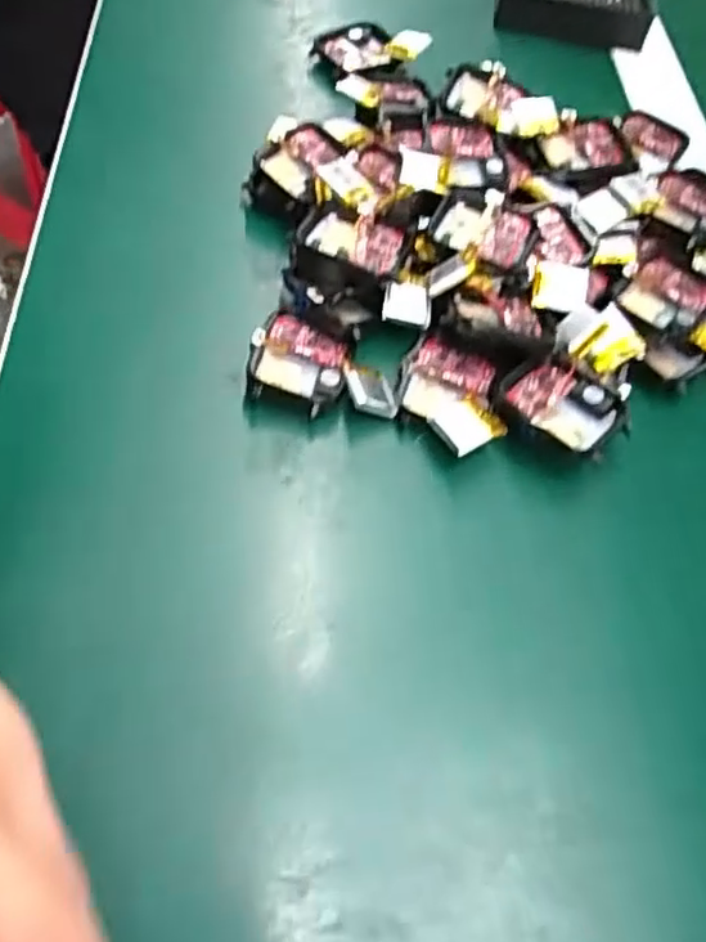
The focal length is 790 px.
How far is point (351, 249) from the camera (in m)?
0.315
